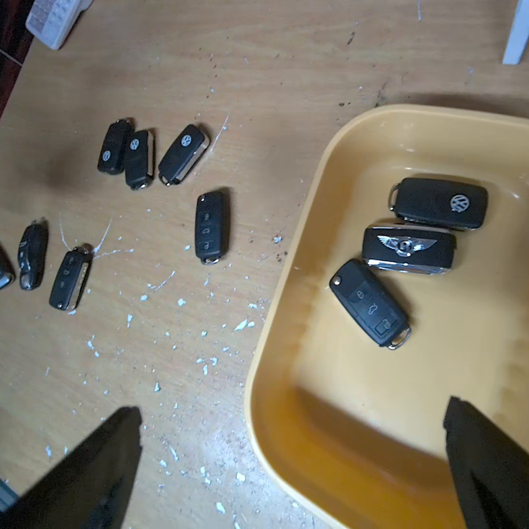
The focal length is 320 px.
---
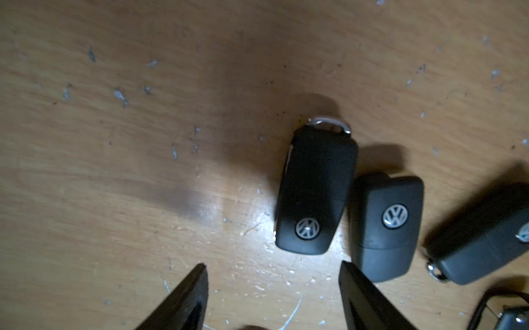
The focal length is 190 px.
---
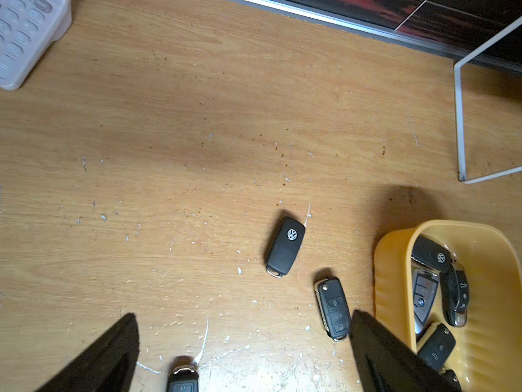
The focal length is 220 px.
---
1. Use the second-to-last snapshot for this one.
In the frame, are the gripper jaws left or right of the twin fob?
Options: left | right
left
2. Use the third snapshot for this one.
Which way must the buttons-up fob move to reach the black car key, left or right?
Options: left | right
left
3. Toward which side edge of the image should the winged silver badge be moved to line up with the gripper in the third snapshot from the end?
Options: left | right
left
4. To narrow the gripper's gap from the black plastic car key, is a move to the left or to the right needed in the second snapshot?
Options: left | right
right
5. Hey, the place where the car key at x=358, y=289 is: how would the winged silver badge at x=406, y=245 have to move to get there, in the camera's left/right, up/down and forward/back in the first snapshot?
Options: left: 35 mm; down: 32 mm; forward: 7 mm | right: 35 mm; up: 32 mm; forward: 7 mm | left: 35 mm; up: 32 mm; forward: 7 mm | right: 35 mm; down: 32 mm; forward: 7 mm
left: 35 mm; down: 32 mm; forward: 7 mm
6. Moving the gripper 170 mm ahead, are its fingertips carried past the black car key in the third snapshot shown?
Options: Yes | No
Yes
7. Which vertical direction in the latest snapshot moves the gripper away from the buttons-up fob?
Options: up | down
up
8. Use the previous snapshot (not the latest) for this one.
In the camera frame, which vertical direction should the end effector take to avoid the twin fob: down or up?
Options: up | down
down
